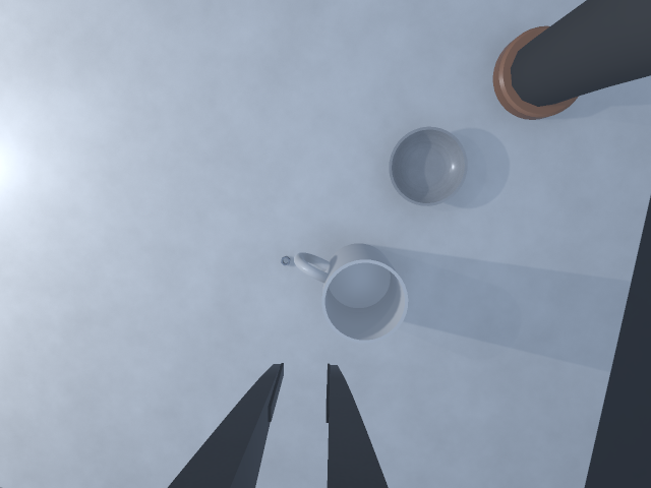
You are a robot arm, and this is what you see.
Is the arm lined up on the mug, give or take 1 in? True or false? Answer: false
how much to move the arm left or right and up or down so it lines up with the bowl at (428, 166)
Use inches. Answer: right: 4.5 in, then up: 3.7 in
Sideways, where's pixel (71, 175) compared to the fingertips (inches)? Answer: left: 11.2 in
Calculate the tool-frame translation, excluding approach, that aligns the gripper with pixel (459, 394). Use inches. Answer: right: 6.3 in, then down: 6.9 in
